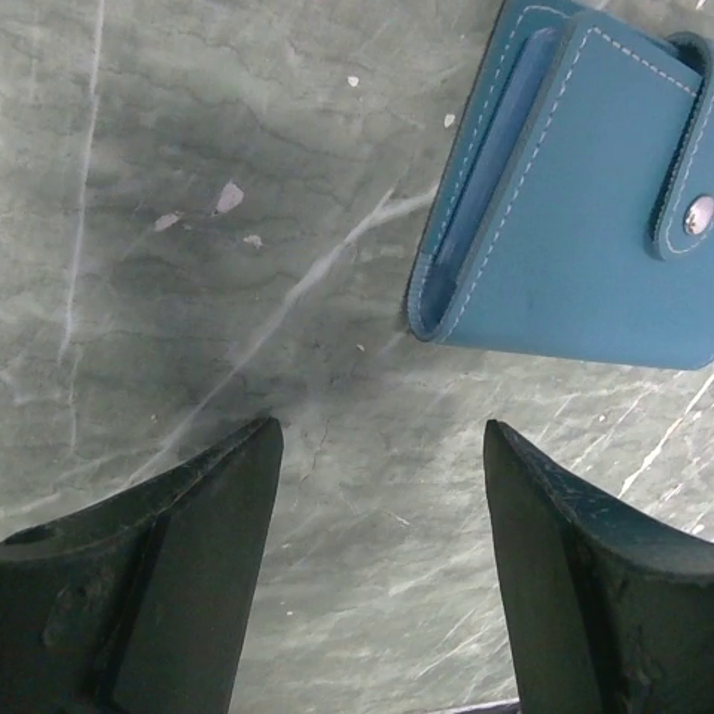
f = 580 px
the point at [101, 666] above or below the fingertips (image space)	Below.
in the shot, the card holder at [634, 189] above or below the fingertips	Above.
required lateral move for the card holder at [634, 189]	Right.
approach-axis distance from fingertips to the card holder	3.1 centimeters.
